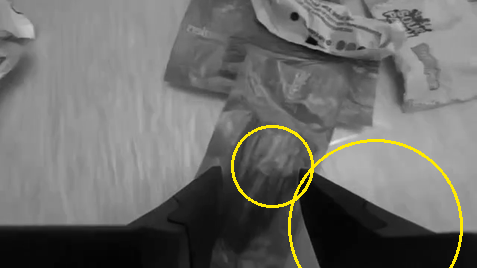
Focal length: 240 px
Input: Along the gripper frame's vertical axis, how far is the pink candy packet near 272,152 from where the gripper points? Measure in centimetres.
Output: 0.7 centimetres up.
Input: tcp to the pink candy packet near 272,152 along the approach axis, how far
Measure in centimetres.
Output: 0.9 centimetres.
